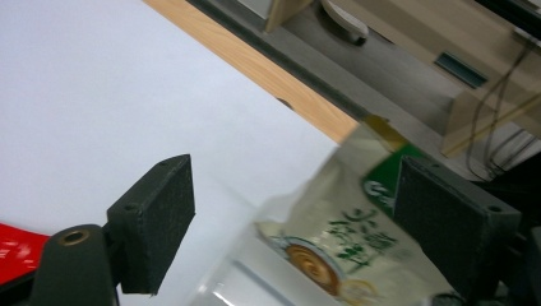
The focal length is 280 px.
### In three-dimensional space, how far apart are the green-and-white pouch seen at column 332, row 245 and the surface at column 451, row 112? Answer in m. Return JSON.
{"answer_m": 1.761}

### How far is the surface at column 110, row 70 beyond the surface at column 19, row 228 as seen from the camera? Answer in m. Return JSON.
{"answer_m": 0.116}

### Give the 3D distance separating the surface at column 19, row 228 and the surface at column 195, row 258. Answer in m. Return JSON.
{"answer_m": 0.146}

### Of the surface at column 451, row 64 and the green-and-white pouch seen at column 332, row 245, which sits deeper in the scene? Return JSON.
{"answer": "surface at column 451, row 64"}

